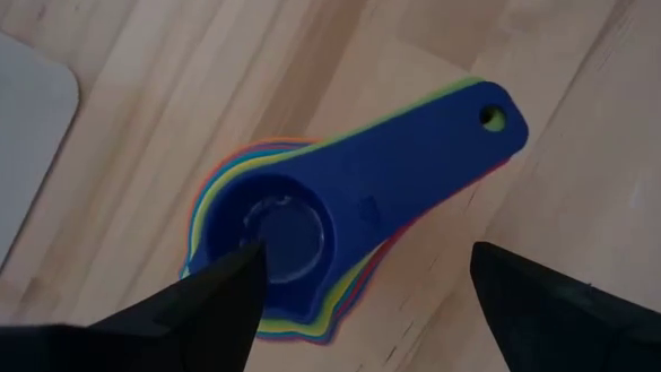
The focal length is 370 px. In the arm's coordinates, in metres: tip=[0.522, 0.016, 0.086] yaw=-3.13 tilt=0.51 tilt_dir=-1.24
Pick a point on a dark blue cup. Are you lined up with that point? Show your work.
Dark blue cup: at (370, 189)
Spot straight below the gripper: (383, 259)
Gap right in the picture: about -0.004 m
Gap up in the picture: about 0.024 m
Picture right, in the arm's axes = (cos(yaw), sin(yaw)) = (cos(-3.13), sin(-3.13)) = (-1.000, -0.012)
Picture up, in the arm's axes = (-sin(yaw), cos(yaw)) = (0.012, -1.000)
Move = gap right * picture right + gap up * picture up = -0.004 * (-1.000, -0.012) + 0.024 * (0.012, -1.000) = (0.004, -0.024) m
Target = tip + move = (0.522, 0.016) + (0.004, -0.024) = (0.526, -0.008) m
Length of the move = sqrt(0.004^2 + (-0.024)^2) = 0.024 m
Lined up (within 0.02 m)? 0.024 >= 0.02, so no
